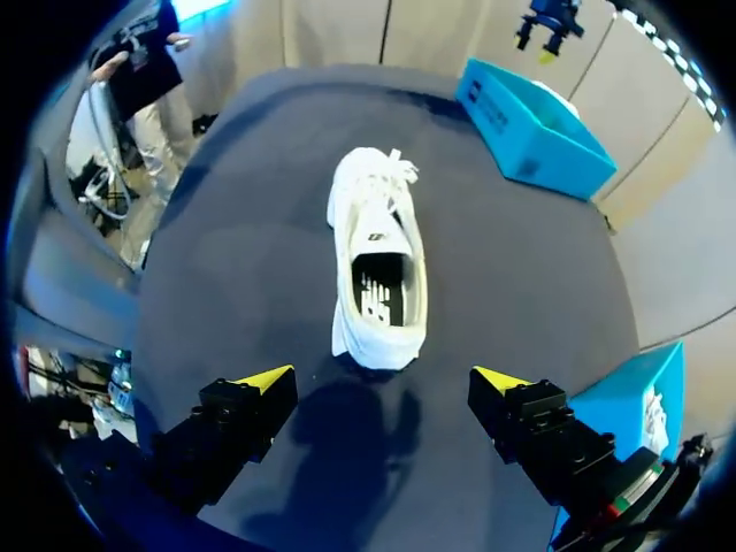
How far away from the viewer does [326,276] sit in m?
0.28

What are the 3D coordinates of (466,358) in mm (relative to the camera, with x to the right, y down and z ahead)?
(97, 89, 266)

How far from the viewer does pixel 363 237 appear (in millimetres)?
199

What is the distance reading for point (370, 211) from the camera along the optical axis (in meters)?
0.21

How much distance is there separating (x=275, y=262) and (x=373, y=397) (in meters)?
0.20

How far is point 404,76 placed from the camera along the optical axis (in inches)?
21.55

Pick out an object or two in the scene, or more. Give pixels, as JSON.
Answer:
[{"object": "insole", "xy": [378, 289]}]

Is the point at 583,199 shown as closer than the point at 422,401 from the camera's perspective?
No

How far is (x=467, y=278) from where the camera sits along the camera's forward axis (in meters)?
0.30

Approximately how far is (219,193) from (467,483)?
54.8 cm

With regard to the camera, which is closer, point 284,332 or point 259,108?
point 284,332

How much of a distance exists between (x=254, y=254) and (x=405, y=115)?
16.68 inches

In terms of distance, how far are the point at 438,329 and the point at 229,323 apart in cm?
25.1

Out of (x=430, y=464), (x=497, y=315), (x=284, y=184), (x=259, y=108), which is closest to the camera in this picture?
(x=430, y=464)

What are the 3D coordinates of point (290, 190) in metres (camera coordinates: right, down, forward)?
(-0.141, -0.139, 0.325)

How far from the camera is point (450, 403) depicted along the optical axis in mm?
244

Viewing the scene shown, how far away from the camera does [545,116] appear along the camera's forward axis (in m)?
0.50

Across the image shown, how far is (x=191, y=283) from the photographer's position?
25.3 centimetres
